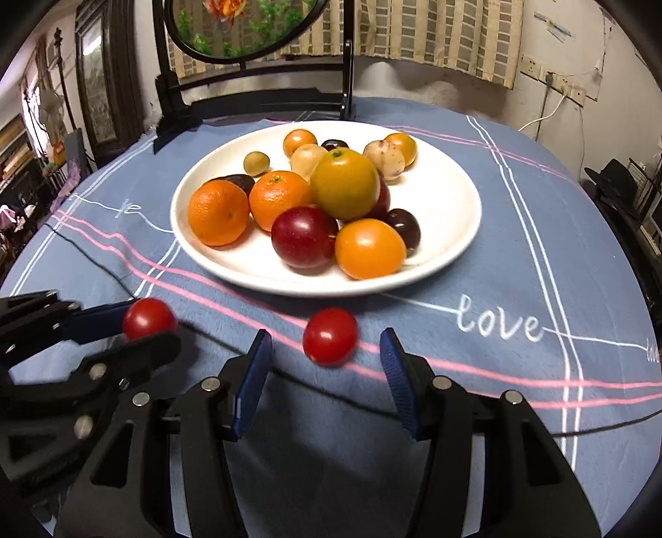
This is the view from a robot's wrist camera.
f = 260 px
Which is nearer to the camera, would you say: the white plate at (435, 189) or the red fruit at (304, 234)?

The red fruit.

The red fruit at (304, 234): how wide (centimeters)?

3.6cm.

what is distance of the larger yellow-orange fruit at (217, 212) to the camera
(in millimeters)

146mm.

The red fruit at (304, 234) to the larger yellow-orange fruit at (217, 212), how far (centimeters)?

6.0cm.

